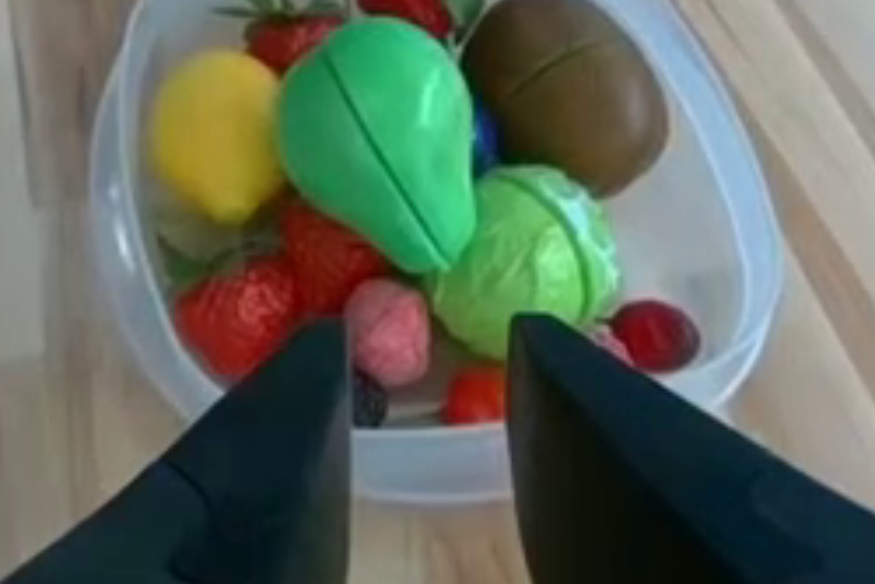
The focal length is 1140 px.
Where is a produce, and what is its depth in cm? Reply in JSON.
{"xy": [372, 148], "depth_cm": 27.9}
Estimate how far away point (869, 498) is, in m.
0.30
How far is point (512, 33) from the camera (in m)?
0.32
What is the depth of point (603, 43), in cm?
31.5
